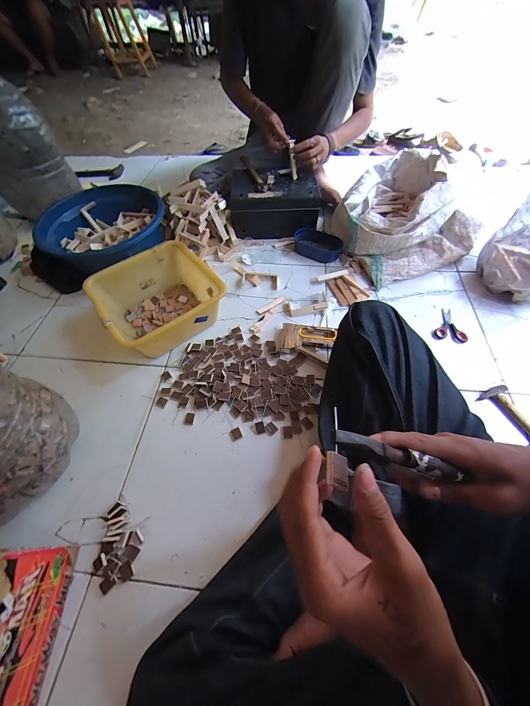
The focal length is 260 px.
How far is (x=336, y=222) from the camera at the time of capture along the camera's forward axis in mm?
835

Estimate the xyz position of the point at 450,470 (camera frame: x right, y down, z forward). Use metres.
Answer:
(0.170, 0.108, 0.238)

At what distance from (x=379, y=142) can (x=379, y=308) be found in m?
1.414

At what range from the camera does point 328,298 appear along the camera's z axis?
73.1 cm

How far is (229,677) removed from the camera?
11.52 inches

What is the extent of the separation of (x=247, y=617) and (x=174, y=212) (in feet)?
3.041

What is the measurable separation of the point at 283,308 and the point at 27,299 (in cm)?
76.1

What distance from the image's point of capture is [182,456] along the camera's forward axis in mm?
524

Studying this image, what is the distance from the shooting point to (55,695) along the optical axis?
35.5 centimetres

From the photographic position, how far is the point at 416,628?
0.492ft

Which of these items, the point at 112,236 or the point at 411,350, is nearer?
the point at 411,350

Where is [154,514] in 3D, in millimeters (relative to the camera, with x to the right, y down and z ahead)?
(-199, 290, 468)

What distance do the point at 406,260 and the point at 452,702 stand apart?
2.736ft

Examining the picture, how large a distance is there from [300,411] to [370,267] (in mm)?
490

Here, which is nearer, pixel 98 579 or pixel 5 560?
pixel 5 560

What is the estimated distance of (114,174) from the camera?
45.96 inches

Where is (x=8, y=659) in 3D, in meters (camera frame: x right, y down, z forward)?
(-0.318, 0.379, 0.322)

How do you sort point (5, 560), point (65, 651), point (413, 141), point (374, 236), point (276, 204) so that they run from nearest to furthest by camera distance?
point (5, 560) < point (65, 651) < point (374, 236) < point (276, 204) < point (413, 141)

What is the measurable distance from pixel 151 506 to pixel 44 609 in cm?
17.2

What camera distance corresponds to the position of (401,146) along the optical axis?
1.365 meters

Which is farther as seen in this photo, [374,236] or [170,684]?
[374,236]

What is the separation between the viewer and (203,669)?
0.959 ft

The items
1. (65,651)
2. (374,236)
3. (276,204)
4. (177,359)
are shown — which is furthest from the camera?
(276,204)
